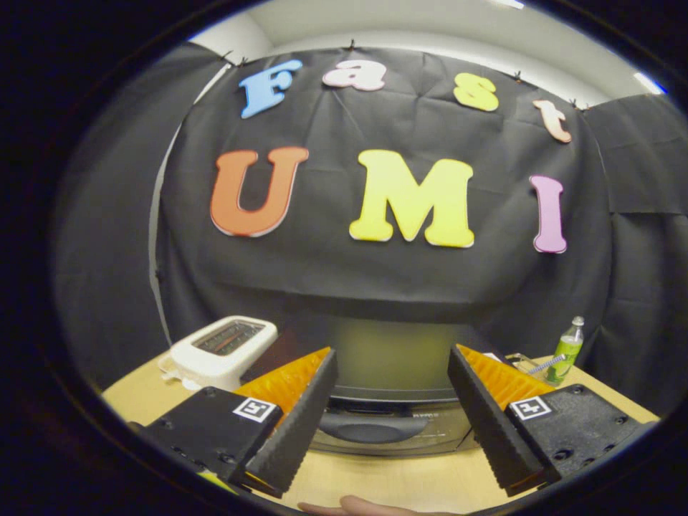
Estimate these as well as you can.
Q1. Give me the range from the camera to the surface at <427, 134>. Give it in millimetres. Answer in a sentence.
A1. It's roughly 575 millimeters from the lens.

Q2. Tell me how far into the scene the surface at <295, 167> sits, measured from the camera. Give it in millimetres. Tell me briefly.
A2. Somewhere near 594 millimeters.

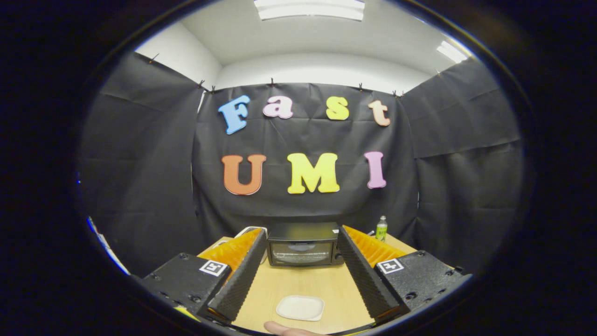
Q3. Give me the range from the camera to the surface at <410, 217>. Give it in millimetres. Answer in a sentence.
A3. It's roughly 968 millimeters from the lens.

Q4. Tell me how far into the scene the surface at <293, 70> sits, measured from the camera. Give it in millimetres. Tell me briefly.
A4. Somewhere near 1124 millimeters.

